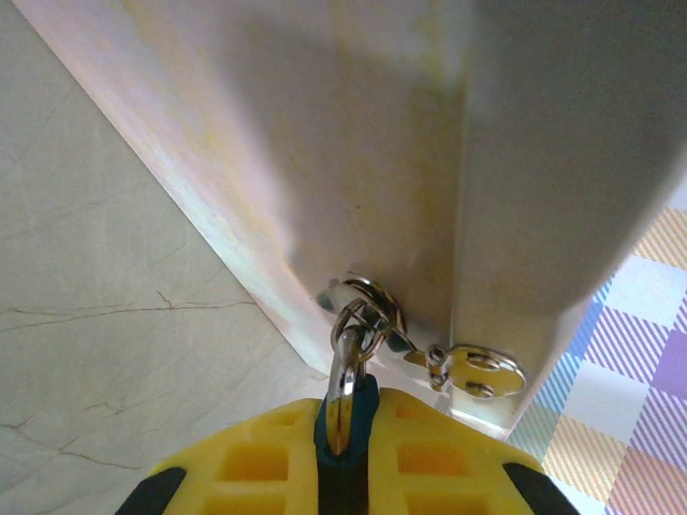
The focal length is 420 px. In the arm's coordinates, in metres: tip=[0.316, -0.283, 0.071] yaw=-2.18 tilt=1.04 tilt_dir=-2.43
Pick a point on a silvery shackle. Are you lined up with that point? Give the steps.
Silvery shackle: pixel (344, 366)
Going straight down, the gripper lands at: (176, 329)
Offset right in the image: about -0.002 m
Offset up in the image: about 0.022 m (measured parallel to the ground, though from here the point appears below the landing spot)
Image right, in the arm's axes = (cos(yaw), sin(yaw)) = (cos(-2.18), sin(-2.18)) = (-0.572, -0.820)
Image up, in the arm's axes = (-sin(yaw), cos(yaw)) = (0.820, -0.572)
Move = offset right * image right + offset up * image up = -0.002 * (-0.572, -0.820) + 0.022 * (0.820, -0.572) = (0.019, -0.011) m
Goal = tip + move = (0.316, -0.283) + (0.019, -0.011) = (0.335, -0.294) m
Length of the move = sqrt(0.019^2 + (-0.011)^2) = 0.022 m
Lined up (within 0.02 m)? 0.022 >= 0.02, so no
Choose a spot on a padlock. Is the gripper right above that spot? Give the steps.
Padlock: pixel (364, 402)
Going straight down, the gripper lands at: (176, 329)
Offset right in the image: about -0.003 m
Offset up in the image: about 0.014 m (measured parallel to the ground, though from here the point appears below the landing spot)
Image right, in the arm's axes = (cos(yaw), sin(yaw)) = (cos(-2.18), sin(-2.18)) = (-0.572, -0.820)
Image up, in the arm's axes = (-sin(yaw), cos(yaw)) = (0.820, -0.572)
Move = offset right * image right + offset up * image up = -0.003 * (-0.572, -0.820) + 0.014 * (0.820, -0.572) = (0.013, -0.006) m
Goal = tip + move = (0.316, -0.283) + (0.013, -0.006) = (0.329, -0.289) m
Length of the move = sqrt(0.013^2 + (-0.006)^2) = 0.014 m
Lined up (within 0.02 m)? 0.014 < 0.02, so yes
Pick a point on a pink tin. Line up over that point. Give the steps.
Pink tin: pixel (354, 141)
Going straight down, the gripper lands at: (176, 329)
Offset right in the image: about 0.002 m
Offset up in the image: about 0.064 m
Image right, in the arm's axes = (cos(yaw), sin(yaw)) = (cos(-2.18), sin(-2.18)) = (-0.572, -0.820)
Image up, in the arm's axes = (-sin(yaw), cos(yaw)) = (0.820, -0.572)
Move = offset right * image right + offset up * image up = 0.002 * (-0.572, -0.820) + 0.064 * (0.820, -0.572) = (0.051, -0.038) m
Goal = tip + move = (0.316, -0.283) + (0.051, -0.038) = (0.367, -0.321) m
Length of the move = sqrt(0.051^2 + (-0.038)^2) = 0.064 m
Lined up to begin with (within 0.02 m)? 0.064 >= 0.02, so no
